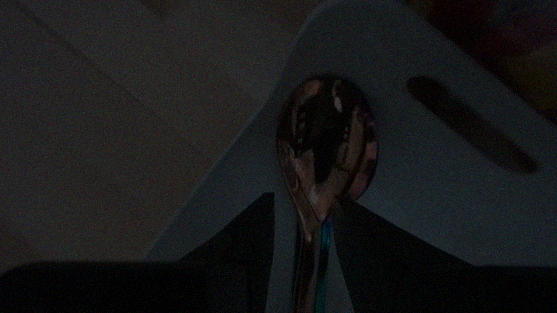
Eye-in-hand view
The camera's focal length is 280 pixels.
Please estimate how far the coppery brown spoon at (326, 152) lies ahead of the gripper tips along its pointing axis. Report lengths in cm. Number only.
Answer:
3.6
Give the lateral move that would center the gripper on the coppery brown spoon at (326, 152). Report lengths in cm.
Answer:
1.3 right
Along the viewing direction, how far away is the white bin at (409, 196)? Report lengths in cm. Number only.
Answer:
15.6
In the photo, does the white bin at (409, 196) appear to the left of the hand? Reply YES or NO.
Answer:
NO
